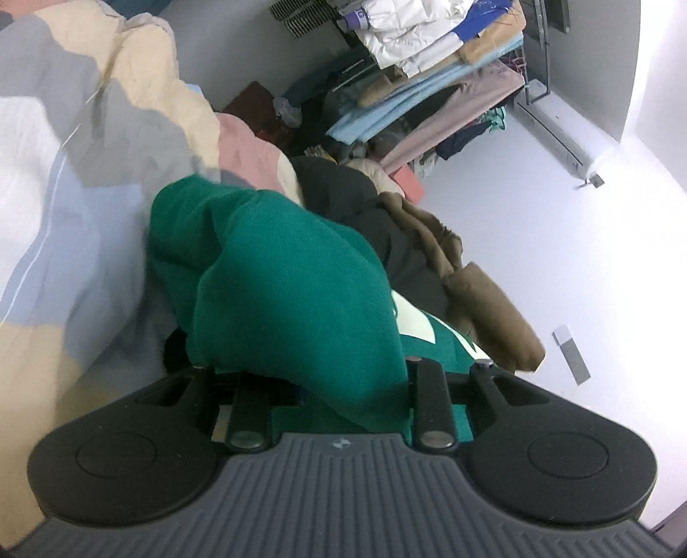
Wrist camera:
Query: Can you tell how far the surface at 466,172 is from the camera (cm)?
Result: 221.6 centimeters.
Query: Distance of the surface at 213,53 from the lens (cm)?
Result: 173.1 centimeters.
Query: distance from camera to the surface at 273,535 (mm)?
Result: 35 millimeters.
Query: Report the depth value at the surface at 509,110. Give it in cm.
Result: 220.8 centimeters.
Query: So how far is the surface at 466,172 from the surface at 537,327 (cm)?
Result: 123.5 centimeters.
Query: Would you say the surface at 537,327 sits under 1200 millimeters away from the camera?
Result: Nope.
